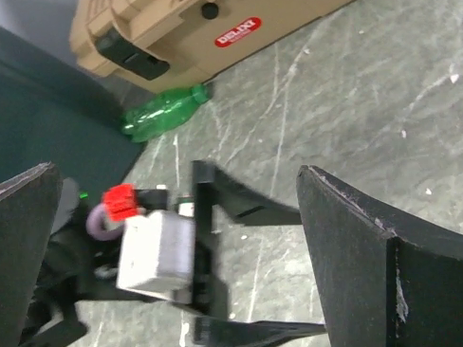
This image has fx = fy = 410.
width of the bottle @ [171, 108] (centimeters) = 6.1
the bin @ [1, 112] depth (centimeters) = 57.8
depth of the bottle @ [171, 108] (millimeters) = 679
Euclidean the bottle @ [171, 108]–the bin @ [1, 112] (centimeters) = 25.5
